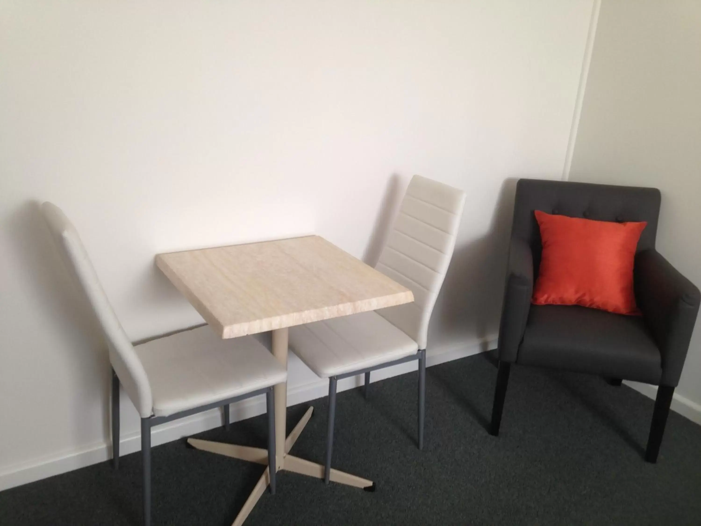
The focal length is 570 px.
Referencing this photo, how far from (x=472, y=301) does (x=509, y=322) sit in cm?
65

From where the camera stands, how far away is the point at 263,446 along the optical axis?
213cm

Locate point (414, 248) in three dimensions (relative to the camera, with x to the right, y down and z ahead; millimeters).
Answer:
(233, -53, 2092)

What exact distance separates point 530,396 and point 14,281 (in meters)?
2.05

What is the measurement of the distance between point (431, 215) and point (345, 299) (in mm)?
596

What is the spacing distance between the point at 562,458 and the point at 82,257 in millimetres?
1814

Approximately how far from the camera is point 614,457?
85.8 inches

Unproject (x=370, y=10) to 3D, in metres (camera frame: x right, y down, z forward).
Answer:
(0.07, -0.89, 2.02)

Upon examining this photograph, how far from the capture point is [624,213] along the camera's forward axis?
2455mm

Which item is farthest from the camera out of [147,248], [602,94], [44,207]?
[602,94]

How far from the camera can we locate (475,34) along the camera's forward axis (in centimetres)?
229

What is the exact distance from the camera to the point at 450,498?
6.39ft

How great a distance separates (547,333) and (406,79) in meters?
1.10

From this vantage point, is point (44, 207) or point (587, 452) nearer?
point (44, 207)

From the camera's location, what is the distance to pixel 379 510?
188 cm

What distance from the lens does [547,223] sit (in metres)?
2.44

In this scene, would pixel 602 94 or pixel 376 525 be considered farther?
pixel 602 94

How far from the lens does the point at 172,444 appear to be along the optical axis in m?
2.12

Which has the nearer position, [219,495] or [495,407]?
[219,495]

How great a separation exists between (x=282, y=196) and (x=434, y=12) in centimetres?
91

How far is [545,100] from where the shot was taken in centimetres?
262

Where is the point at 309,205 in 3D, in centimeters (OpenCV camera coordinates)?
(-15, -22, 215)

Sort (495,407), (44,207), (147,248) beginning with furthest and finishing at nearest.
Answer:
(495,407), (147,248), (44,207)
